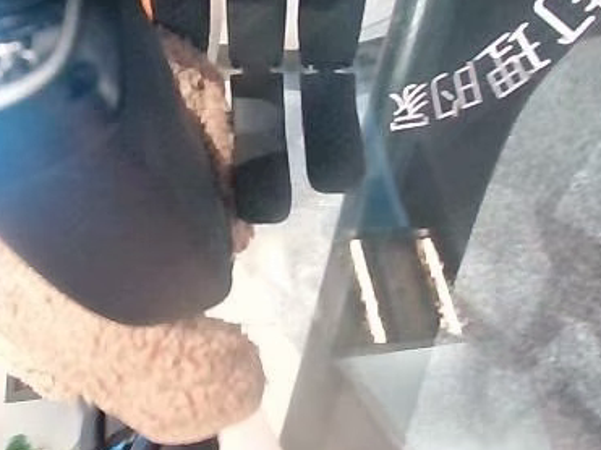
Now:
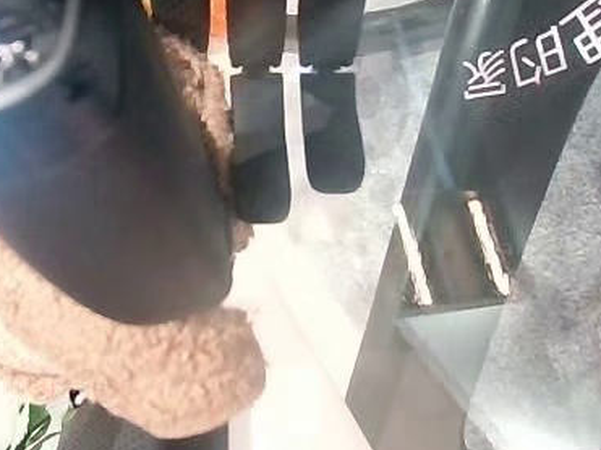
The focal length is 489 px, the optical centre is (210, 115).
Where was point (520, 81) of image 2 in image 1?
[441, 114]
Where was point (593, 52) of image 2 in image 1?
[504, 87]
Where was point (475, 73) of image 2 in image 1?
[401, 105]
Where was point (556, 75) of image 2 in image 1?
[471, 108]
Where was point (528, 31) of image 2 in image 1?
[448, 66]
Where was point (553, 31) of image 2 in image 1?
[469, 66]
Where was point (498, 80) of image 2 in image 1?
[421, 111]
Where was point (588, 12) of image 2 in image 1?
[500, 48]
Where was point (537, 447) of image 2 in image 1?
out of view
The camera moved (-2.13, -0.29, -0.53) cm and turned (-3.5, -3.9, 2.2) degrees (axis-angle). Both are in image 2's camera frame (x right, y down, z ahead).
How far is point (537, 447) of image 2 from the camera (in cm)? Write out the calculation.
Match in image 1: out of view, so can't triangulate
Depth: about 26.4 cm
